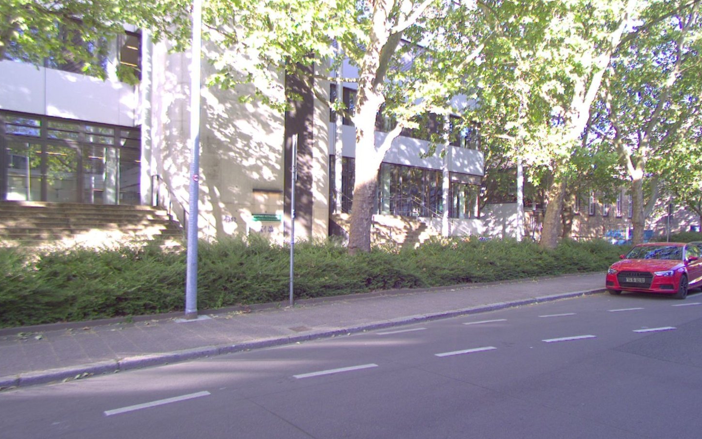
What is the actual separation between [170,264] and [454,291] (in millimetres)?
6603

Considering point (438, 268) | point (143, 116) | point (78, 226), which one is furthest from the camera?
point (143, 116)

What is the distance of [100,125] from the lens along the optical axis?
2097 centimetres

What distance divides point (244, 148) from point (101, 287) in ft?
35.3

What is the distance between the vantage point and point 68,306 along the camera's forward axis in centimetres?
723

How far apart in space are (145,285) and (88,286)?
866 millimetres

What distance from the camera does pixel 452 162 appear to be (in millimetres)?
32472

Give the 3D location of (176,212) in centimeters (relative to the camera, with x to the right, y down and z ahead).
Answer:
(-601, -23, 1664)

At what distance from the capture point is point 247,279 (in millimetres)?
9013

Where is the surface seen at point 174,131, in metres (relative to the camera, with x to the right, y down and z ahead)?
(-6.07, -2.92, 16.67)

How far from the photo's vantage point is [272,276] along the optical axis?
9.50 metres

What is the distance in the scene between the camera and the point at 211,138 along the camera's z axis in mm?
16820

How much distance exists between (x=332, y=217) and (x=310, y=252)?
33.6ft

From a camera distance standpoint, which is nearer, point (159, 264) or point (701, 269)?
point (159, 264)

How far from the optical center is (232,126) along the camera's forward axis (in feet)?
56.8

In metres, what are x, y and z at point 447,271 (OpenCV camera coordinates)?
(2.52, 1.32, 12.51)

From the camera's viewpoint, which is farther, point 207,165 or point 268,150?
point 268,150

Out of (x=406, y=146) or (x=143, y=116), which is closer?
(x=143, y=116)

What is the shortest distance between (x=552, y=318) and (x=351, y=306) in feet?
12.5

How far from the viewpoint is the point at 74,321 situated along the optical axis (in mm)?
7081

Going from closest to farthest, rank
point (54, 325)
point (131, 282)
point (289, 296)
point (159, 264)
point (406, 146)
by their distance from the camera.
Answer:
1. point (54, 325)
2. point (131, 282)
3. point (159, 264)
4. point (289, 296)
5. point (406, 146)

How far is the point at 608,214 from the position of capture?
53719mm

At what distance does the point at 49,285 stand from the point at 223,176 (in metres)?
9.98
